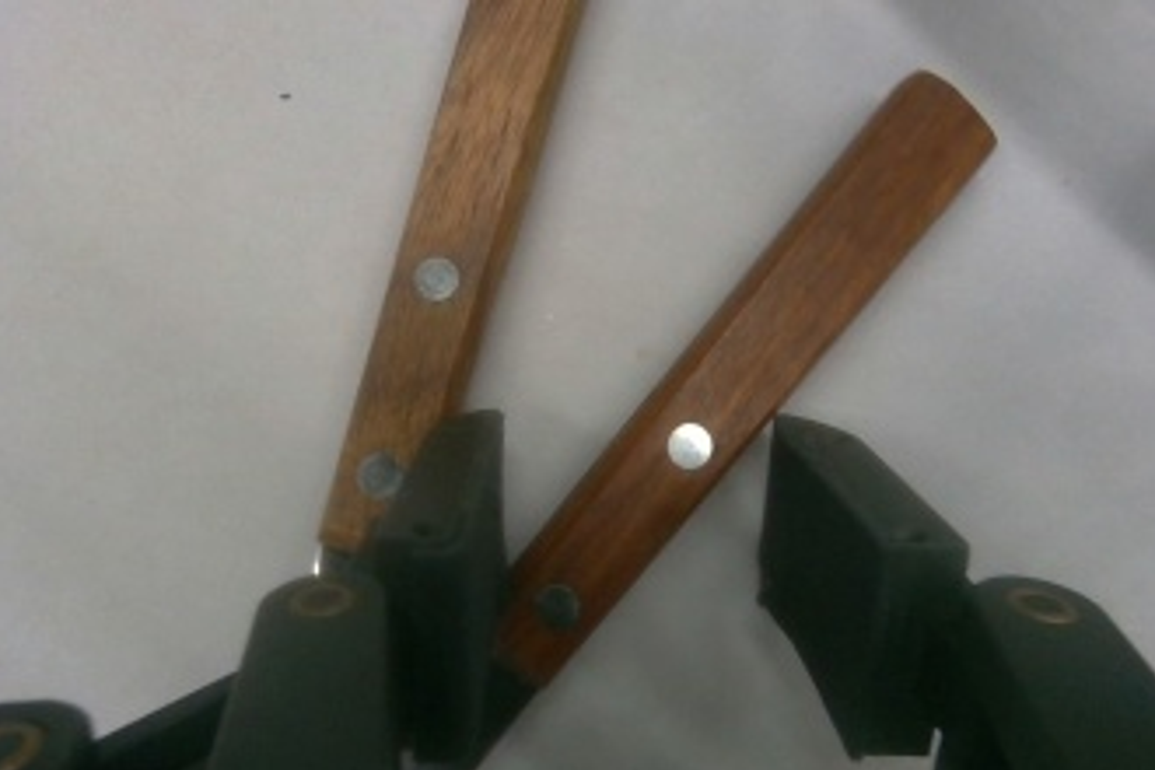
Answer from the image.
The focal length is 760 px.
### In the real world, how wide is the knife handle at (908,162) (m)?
0.014 m.

